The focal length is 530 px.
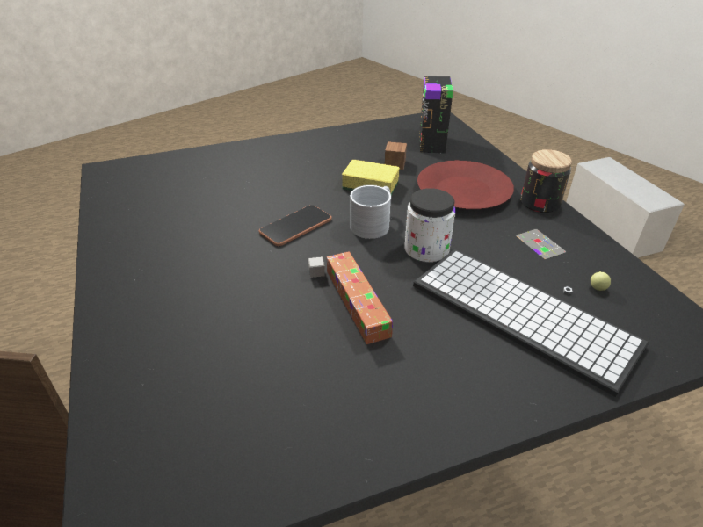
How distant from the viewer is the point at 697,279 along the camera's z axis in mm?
2293

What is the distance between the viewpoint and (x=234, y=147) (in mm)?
1363

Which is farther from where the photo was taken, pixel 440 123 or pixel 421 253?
pixel 440 123

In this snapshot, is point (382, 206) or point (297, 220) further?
point (297, 220)

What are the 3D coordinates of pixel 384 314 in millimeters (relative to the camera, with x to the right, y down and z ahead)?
(52, 80, 837)

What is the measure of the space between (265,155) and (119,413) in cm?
77.5

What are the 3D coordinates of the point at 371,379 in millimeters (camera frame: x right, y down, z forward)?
(29, 171, 780)

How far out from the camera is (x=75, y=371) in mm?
791

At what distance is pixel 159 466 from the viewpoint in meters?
0.67

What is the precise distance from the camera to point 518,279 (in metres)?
0.94

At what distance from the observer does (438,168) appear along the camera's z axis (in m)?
1.25

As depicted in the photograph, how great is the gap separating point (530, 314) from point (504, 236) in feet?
0.79

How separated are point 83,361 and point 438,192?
0.65m

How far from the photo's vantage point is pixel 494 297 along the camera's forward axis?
2.941 ft

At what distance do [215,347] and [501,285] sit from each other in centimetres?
49.1

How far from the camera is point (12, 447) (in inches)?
33.96

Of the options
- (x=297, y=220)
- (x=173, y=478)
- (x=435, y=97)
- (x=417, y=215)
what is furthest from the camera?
(x=435, y=97)

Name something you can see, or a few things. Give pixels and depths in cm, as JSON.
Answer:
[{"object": "cube", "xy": [395, 155], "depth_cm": 125.7}, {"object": "jar", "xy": [429, 225], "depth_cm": 93.8}, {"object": "ball", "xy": [600, 281], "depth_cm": 91.6}, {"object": "plate", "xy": [467, 183], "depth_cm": 122.0}]
